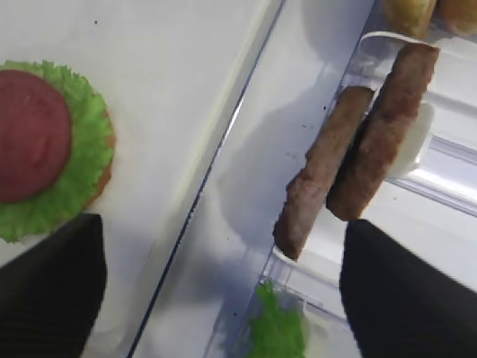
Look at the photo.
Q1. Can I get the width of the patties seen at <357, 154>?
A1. 1.8 centimeters

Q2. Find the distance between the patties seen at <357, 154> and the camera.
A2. 17.8 centimeters

